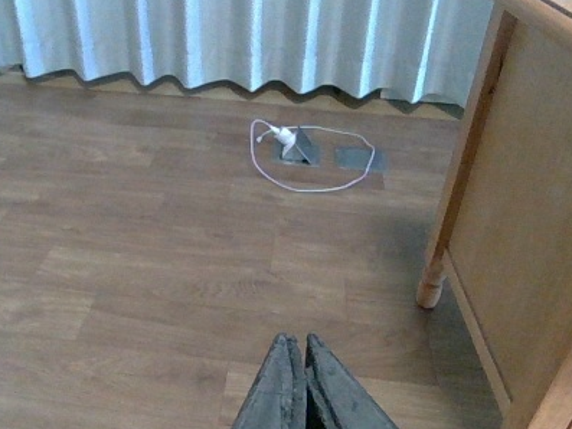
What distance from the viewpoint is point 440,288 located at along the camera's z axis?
991 millimetres

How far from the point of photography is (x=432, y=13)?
1648 millimetres

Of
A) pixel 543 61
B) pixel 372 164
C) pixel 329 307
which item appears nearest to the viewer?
pixel 543 61

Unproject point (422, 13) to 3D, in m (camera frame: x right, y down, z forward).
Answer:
(0.376, -0.556, 1.664)

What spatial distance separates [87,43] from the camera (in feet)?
5.584

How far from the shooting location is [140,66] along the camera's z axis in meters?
1.751

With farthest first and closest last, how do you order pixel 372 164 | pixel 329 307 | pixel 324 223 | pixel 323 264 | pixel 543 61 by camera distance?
pixel 372 164 → pixel 324 223 → pixel 323 264 → pixel 329 307 → pixel 543 61

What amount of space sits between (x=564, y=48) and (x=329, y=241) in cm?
64.4

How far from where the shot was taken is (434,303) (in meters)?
1.013

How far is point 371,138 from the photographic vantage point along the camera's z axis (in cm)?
162.0

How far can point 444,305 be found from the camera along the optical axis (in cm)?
102.4

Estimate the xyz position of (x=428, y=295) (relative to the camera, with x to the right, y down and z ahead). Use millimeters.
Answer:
(242, 140, 1003)

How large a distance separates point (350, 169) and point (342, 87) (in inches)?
17.74

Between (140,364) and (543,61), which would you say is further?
(140,364)

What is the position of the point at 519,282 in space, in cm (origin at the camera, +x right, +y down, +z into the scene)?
(25.6, 7.6, 65.3)

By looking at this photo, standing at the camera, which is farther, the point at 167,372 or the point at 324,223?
the point at 324,223

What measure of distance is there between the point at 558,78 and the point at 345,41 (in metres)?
1.201

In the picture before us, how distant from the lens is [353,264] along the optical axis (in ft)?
3.638

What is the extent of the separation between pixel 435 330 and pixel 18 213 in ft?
2.791

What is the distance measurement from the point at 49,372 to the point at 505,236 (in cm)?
64.7

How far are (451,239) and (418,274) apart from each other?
195mm

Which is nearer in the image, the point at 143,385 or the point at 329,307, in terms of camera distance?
the point at 143,385

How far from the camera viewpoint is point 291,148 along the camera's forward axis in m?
1.519
